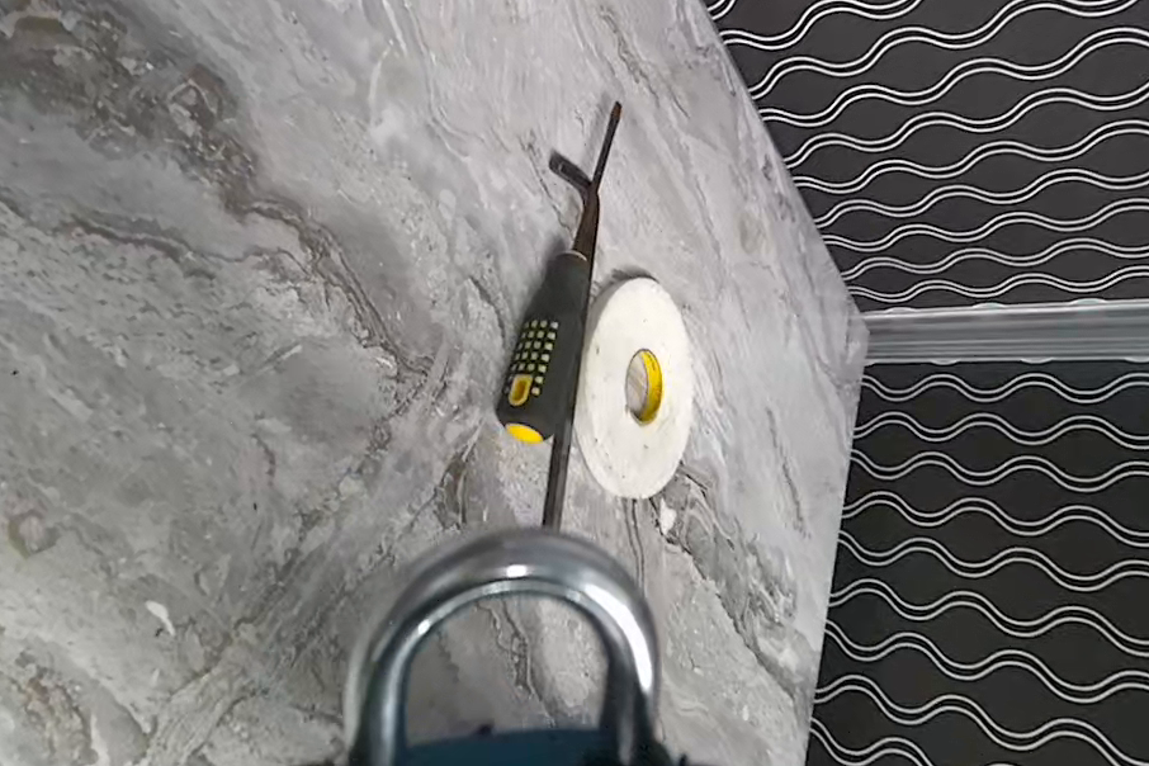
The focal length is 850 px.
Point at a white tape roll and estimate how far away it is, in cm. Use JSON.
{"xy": [636, 359], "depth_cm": 50.7}
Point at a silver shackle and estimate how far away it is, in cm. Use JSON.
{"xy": [534, 561], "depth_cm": 8.4}
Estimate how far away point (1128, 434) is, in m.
0.72
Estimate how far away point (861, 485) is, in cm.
83.9
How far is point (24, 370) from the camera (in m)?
0.25
